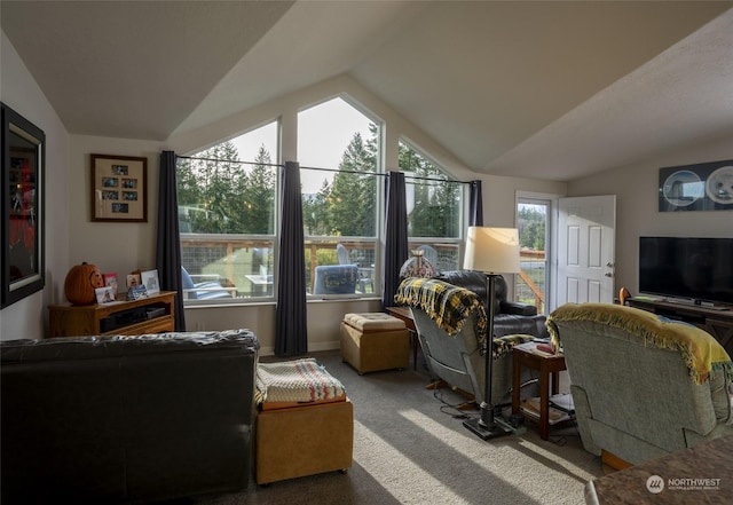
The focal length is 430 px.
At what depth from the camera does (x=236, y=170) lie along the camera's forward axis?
4547 millimetres

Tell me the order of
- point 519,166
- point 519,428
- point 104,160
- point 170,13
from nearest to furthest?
point 170,13 → point 519,428 → point 104,160 → point 519,166

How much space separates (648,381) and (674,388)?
0.35 ft

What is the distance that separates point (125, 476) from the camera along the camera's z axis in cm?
175

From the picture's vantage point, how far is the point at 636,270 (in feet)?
17.9

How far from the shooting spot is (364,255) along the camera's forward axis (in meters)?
5.21

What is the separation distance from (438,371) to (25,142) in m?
3.13

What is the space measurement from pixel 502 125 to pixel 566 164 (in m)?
1.39

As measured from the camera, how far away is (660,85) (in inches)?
142

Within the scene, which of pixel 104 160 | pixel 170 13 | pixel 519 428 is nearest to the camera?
pixel 170 13

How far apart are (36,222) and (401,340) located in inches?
116

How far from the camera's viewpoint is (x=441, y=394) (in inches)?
139

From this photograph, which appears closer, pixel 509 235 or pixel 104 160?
pixel 509 235

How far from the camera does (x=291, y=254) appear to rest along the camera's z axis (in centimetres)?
453

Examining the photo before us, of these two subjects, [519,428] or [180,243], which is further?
[180,243]

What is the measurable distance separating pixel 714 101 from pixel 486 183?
8.12 ft

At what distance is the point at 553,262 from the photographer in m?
6.36

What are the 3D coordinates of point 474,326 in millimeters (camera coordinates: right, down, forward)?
(722, 496, 2898)

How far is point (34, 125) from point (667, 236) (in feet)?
20.1

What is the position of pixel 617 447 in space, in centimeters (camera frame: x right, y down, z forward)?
(131, 102, 227)

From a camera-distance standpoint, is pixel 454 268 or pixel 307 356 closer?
pixel 307 356

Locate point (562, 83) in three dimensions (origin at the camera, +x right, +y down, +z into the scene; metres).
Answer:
(1.71, -1.48, 3.79)

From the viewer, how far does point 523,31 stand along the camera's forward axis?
3.44 m
